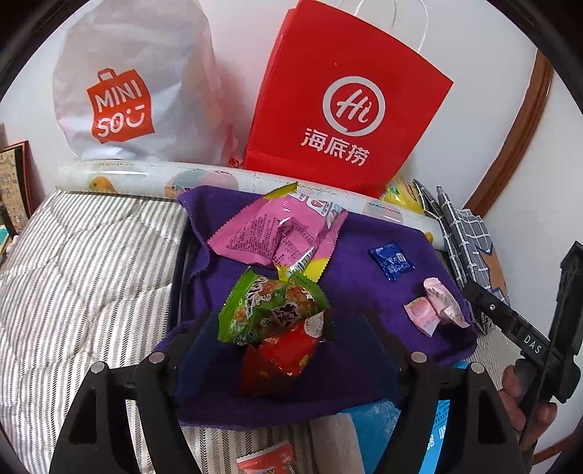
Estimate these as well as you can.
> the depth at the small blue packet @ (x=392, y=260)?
approximately 26.5 centimeters
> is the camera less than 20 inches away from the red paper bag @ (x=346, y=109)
yes
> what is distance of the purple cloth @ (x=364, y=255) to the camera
approximately 27.3 centimeters
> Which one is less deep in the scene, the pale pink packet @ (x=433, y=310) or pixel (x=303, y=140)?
the pale pink packet @ (x=433, y=310)
